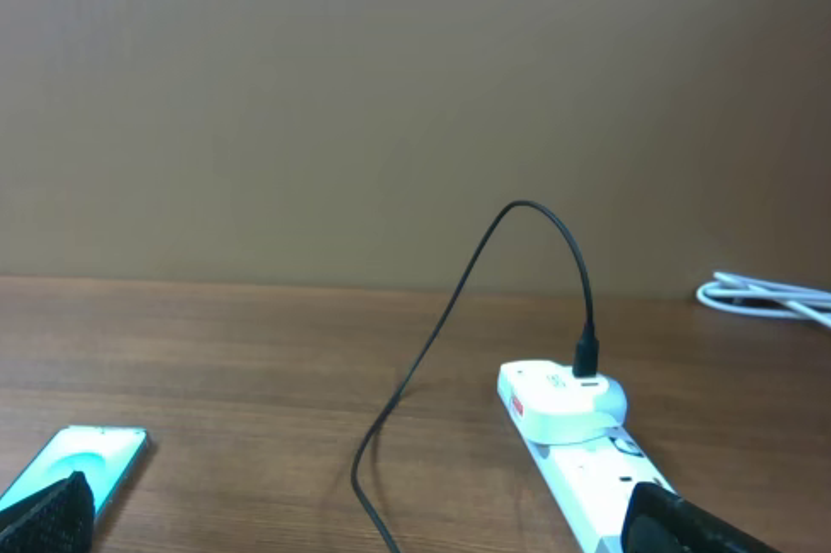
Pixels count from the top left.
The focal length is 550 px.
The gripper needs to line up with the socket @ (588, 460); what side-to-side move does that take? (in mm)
141mm to the right
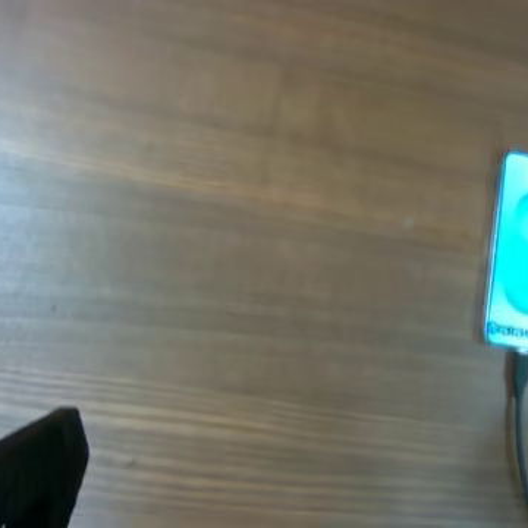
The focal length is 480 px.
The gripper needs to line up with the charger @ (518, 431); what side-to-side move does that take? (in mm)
146mm to the right
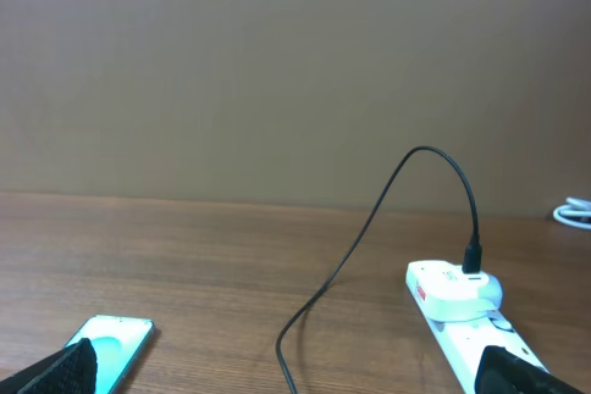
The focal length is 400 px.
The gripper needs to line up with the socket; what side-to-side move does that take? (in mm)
159mm to the right
